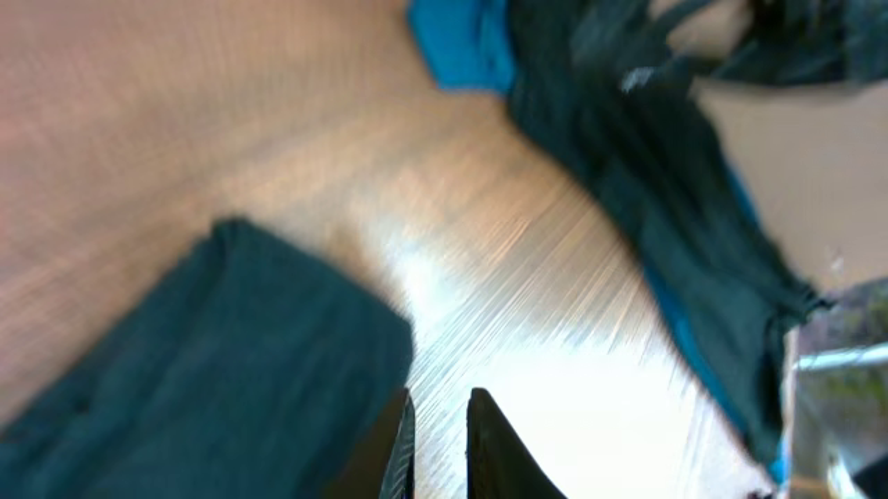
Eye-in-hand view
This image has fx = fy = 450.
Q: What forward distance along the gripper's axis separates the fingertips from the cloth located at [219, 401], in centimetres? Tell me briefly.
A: 8.5 cm or so.
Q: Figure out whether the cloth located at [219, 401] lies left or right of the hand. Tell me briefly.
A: left
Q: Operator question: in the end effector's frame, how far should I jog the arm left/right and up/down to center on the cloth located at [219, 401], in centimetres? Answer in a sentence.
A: It's 10.4 cm to the left and 8.2 cm down in the gripper's frame.
